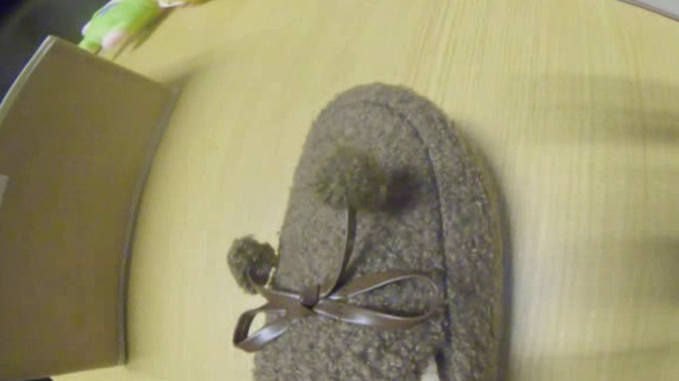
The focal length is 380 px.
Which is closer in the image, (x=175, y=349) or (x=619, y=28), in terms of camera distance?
(x=619, y=28)

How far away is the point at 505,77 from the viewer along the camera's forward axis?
0.199 metres

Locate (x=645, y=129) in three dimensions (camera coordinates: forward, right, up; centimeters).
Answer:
(15.4, 15.2, 5.0)

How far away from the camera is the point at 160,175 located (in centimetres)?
30.5

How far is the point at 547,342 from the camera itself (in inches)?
5.48

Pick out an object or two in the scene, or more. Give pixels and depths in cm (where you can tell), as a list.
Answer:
- cardboard storage box [55,218]
- ribbon bow [327,306]
- brown fleece shoe [386,254]
- wooden table [674,206]: 13.4 cm

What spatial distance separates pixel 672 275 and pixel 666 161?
70 mm

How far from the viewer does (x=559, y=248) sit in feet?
0.504

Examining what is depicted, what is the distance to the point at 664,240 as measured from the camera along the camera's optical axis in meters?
0.131

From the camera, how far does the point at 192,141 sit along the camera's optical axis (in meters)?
0.297

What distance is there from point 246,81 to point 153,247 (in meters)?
0.159

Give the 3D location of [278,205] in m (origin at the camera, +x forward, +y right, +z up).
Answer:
(0.233, -0.037, -0.009)

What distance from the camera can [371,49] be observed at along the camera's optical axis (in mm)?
248

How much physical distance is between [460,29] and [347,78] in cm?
8.0

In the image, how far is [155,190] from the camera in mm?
302

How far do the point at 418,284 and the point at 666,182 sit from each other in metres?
0.144

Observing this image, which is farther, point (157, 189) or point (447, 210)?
point (157, 189)

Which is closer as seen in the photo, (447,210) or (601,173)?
(447,210)
